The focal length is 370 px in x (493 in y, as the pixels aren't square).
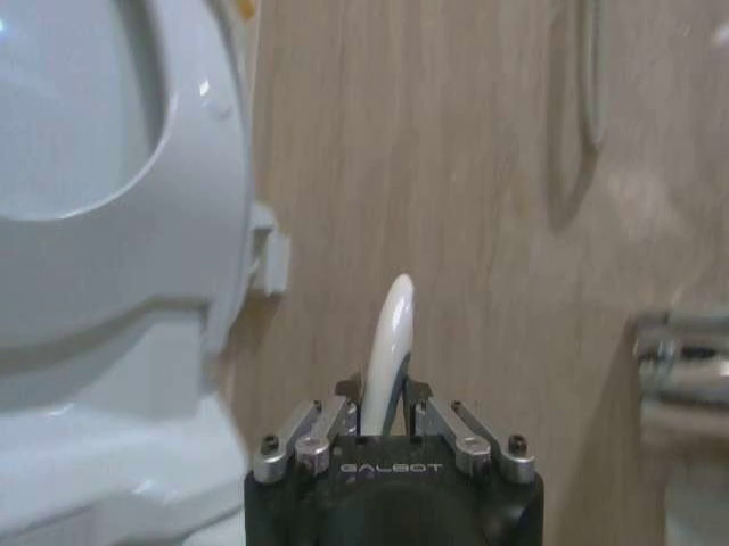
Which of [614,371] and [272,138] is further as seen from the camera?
[272,138]

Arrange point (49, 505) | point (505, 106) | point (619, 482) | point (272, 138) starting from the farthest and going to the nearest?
point (272, 138)
point (505, 106)
point (619, 482)
point (49, 505)

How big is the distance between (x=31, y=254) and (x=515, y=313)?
536 mm

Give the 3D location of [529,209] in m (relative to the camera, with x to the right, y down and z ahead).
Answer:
(0.237, -0.075, 0.538)

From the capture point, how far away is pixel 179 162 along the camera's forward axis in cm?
33.0

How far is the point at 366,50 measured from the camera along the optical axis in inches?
27.96

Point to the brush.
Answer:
(387, 347)

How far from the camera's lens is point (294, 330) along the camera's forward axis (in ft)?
2.49

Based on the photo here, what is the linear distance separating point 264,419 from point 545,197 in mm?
622

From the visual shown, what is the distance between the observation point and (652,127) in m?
0.46

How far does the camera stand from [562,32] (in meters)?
0.52

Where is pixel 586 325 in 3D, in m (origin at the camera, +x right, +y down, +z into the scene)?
(0.295, 0.049, 0.492)

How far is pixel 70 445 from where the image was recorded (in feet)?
0.89

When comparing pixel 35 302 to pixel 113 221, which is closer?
pixel 35 302

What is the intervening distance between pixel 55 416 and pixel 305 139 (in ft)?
1.94

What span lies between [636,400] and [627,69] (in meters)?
0.32

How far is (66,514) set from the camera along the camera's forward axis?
240 mm

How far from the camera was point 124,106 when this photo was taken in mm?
349
